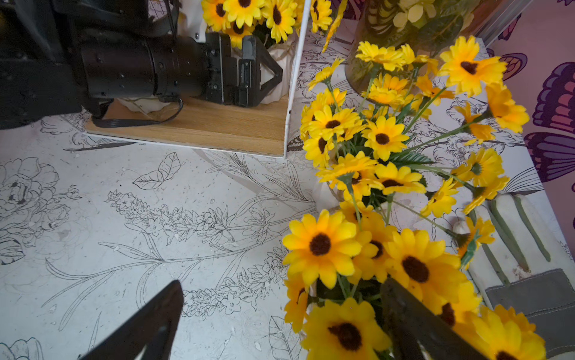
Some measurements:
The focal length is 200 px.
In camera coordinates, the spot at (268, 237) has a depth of 25.8 centimeters.
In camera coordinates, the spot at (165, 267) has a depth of 23.8 centimeters.
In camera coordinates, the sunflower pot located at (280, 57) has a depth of 27.2 centimeters.
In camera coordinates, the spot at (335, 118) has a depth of 15.9 centimeters.
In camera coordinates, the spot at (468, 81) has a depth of 13.1 centimeters.
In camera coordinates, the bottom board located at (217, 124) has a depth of 30.7 centimeters.
